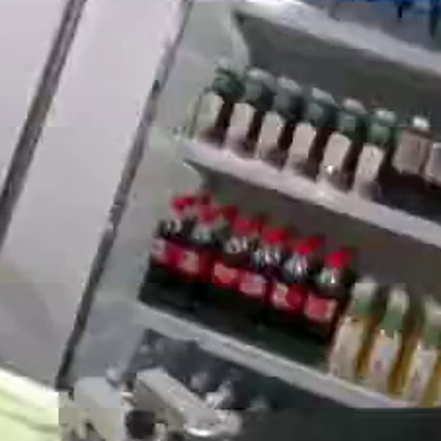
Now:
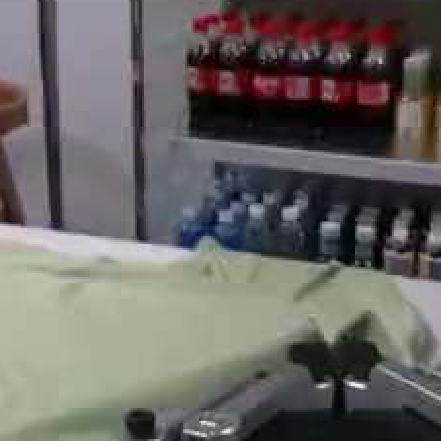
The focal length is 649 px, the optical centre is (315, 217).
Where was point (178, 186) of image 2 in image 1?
[109, 344]
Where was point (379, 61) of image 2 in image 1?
[331, 280]
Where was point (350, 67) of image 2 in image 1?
[304, 278]
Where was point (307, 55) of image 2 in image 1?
[268, 257]
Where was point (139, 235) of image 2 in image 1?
[62, 380]
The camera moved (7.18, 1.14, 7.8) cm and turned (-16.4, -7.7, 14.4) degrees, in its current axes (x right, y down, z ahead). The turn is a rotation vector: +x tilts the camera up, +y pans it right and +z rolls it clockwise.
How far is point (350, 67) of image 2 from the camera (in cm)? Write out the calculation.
Match in image 1: (304, 278)
Lens distortion: small
Without the rotation = (304, 278) rotated by (16.4, 7.7, -14.4) degrees = (384, 82)
Parallax in x = 384 - 350 = 34 px
Pixels from centre = 384 - 315 = 69 px
Depth = (focal length × move right - pixels from centre × move ahead) / parallax = (649 × 7.18 - 69 × 7.8) / 34 = (4659.82 - 538.2) / 34 = 4121.62 / 34 = 121.2 cm
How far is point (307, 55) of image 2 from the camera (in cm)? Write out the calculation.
Match in image 1: (268, 257)
Lens distortion: small
Without the rotation = (268, 257) rotated by (16.4, 7.7, -14.4) degrees = (343, 70)
Parallax in x = 343 - 307 = 36 px
Pixels from centre = 343 - 315 = 28 px
Depth = (focal length × move right - pixels from centre × move ahead) / parallax = (649 × 7.18 - 28 × 7.8) / 36 = (4659.82 - 218.4) / 36 = 4441.42 / 36 = 123.4 cm
